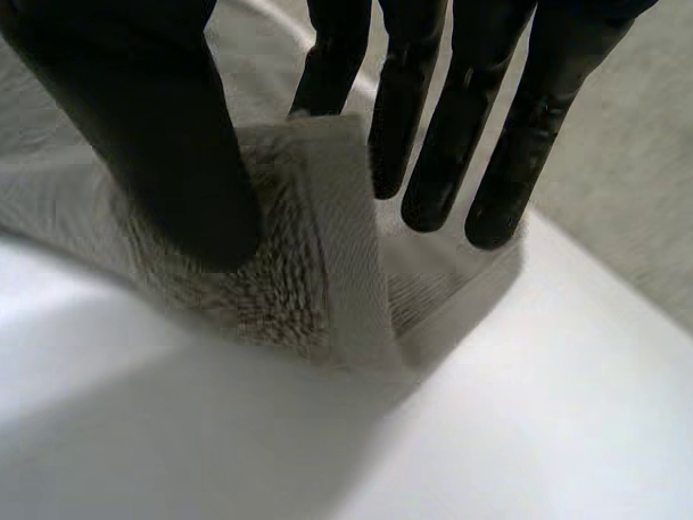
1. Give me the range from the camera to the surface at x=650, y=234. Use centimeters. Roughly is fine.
51cm
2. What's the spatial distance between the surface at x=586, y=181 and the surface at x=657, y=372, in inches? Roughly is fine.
10in
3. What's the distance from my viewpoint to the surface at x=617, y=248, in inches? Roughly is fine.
21in
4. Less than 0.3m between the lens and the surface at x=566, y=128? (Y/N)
N
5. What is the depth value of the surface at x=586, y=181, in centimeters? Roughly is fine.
53cm
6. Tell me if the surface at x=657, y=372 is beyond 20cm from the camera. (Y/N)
Y
